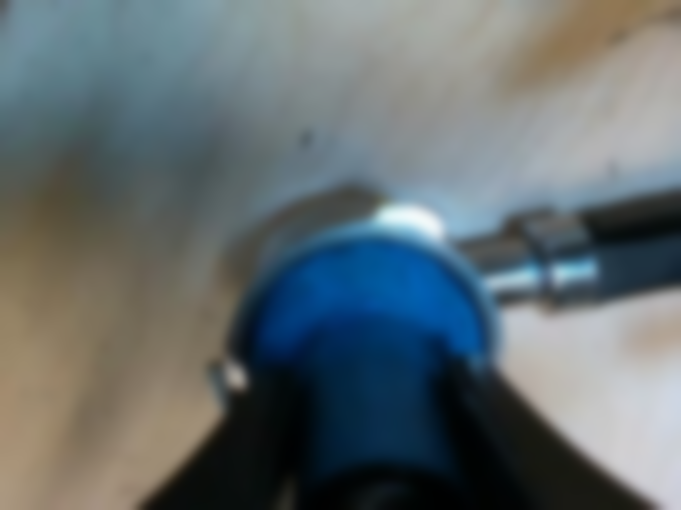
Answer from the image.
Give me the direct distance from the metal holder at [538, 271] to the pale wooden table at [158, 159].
around 9.6 centimeters
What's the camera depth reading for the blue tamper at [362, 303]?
around 11.8 centimeters
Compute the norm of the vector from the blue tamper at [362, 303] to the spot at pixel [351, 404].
around 3.1 centimeters
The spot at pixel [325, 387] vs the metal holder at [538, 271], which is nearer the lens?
the spot at pixel [325, 387]
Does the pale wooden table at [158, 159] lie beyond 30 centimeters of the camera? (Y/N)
N
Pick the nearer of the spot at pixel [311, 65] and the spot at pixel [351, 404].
the spot at pixel [351, 404]
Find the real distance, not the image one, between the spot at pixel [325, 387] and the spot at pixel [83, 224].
around 9.3 centimeters
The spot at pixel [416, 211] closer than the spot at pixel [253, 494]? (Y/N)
N
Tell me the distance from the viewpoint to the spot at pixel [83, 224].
around 16.0 centimeters
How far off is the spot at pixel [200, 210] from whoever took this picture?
around 16.3 centimeters
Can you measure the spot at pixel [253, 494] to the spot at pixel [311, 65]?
around 11.5 centimeters
